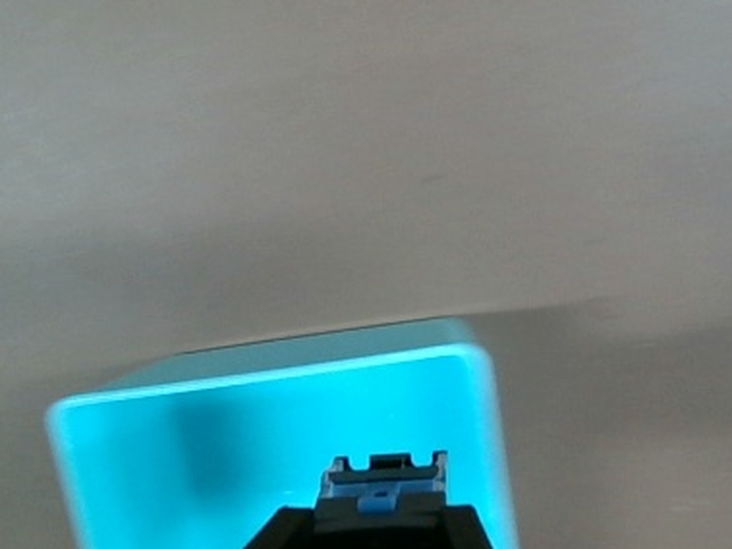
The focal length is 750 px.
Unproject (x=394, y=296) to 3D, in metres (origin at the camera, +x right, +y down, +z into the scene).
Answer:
(0.012, 0.009, 0.303)

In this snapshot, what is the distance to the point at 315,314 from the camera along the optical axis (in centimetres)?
30.9

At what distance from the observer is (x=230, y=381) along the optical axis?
0.799ft

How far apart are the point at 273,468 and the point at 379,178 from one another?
130 millimetres

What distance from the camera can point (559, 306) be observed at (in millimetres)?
296

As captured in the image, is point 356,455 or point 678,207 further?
point 356,455

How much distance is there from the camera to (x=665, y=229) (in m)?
0.286

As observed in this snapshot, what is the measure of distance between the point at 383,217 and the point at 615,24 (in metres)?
0.115

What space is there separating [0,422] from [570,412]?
0.796 feet

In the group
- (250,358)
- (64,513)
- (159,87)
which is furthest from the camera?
(64,513)

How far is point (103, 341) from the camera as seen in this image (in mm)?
321

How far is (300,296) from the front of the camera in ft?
1.011

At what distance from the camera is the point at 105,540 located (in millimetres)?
263

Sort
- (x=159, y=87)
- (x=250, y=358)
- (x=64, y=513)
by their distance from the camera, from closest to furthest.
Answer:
(x=250, y=358) → (x=159, y=87) → (x=64, y=513)

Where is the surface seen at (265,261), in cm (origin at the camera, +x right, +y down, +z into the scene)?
(-4.0, -0.5, 30.7)

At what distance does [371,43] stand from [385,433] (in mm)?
157

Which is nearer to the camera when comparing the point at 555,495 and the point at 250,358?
the point at 250,358

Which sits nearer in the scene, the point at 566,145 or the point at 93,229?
the point at 566,145

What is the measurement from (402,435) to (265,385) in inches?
2.38

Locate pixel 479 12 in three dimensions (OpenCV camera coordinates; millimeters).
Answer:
(43, -99, 280)

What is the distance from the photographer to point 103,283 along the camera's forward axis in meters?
0.317

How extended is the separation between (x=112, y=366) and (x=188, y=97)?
0.382ft

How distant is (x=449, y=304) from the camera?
0.302 meters
